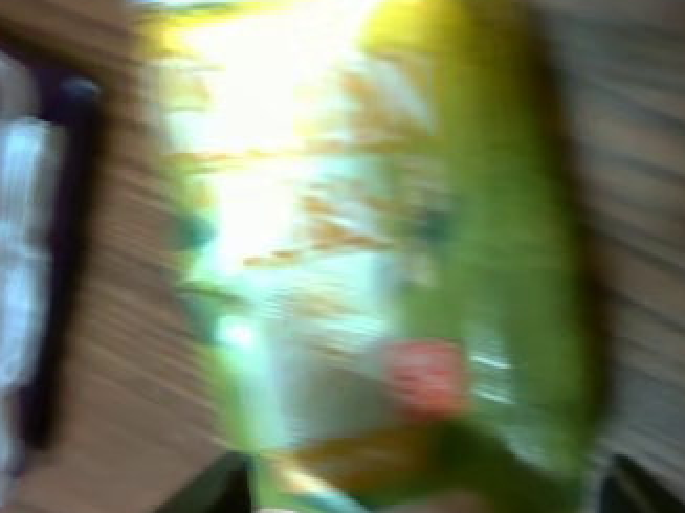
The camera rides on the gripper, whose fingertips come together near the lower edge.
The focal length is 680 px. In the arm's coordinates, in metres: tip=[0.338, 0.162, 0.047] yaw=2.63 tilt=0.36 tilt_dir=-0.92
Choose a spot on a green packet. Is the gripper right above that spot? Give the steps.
Green packet: at (382, 275)
Where the gripper would land: (449, 440)
Error right in the image ≈ -0.012 m
Error up in the image ≈ 0.025 m
Image right, in the arm's axes = (cos(yaw), sin(yaw)) = (cos(2.63), sin(2.63)) = (-0.872, 0.490)
Image up, in the arm's axes = (-sin(yaw), cos(yaw)) = (-0.490, -0.872)
Move = error right × image right + error up × image up = -0.012 × (-0.872, 0.490) + 0.025 × (-0.490, -0.872) = (-0.002, -0.028) m
New position = tip + move = (0.338, 0.162) + (-0.002, -0.028) = (0.336, 0.134) m
Distance to move = √((-0.002)² + (-0.028)²) = 0.028 m
Lined up (within 0.02 m)? 0.028 ≥ 0.02, so no
